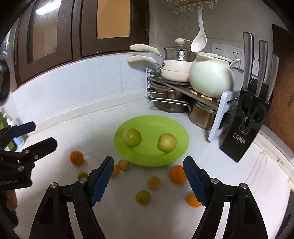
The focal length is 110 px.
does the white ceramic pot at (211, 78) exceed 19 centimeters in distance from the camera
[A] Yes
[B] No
A
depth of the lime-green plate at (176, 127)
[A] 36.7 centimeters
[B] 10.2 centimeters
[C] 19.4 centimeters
A
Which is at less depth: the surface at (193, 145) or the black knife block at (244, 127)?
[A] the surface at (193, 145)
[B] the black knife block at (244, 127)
B
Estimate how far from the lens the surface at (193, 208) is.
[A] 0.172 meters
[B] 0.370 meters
A
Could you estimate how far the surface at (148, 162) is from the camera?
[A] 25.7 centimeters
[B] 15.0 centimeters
A
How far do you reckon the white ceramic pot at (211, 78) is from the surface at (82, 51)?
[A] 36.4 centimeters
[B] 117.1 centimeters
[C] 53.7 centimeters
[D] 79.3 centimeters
C
